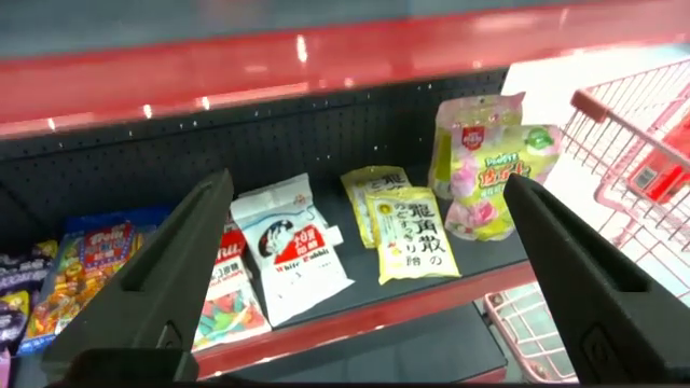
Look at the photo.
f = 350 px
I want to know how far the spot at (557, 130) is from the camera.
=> 533 mm
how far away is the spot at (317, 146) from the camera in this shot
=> 658 mm
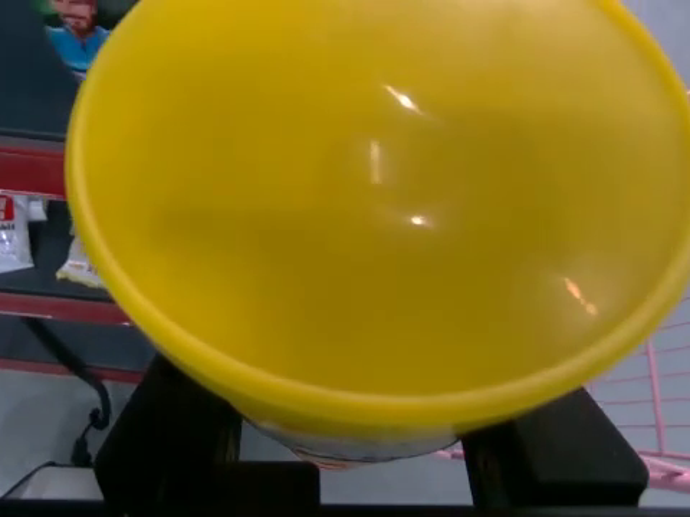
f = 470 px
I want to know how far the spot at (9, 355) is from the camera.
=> 984 mm
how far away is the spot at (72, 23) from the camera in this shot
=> 229 mm
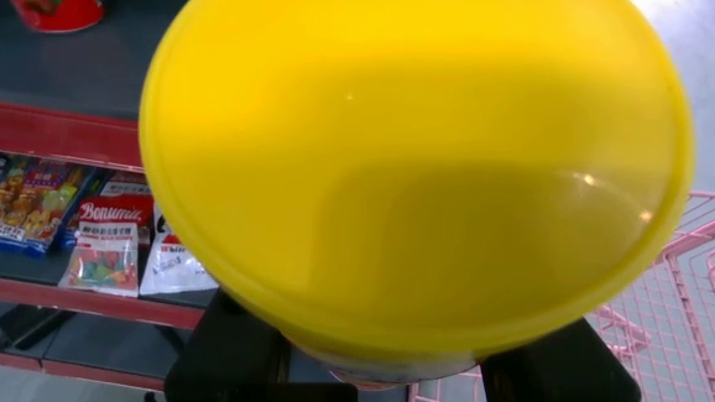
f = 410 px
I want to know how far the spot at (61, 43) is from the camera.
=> 342 mm
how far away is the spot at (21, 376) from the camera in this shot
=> 982 mm
